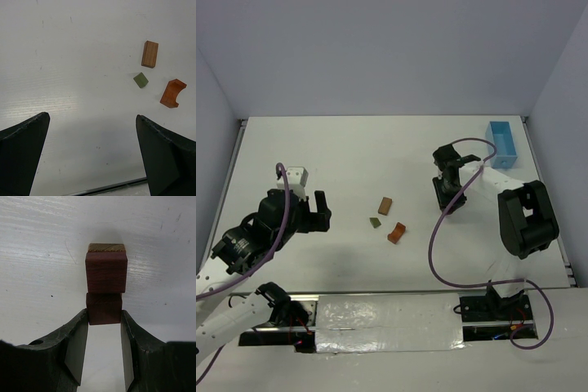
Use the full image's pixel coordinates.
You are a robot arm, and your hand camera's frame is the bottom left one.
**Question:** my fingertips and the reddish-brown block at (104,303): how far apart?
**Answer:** 0.8 inches.

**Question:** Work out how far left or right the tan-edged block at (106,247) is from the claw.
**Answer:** Right by 0.1 inches.

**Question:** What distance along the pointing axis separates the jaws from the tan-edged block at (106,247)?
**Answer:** 1.1 inches.

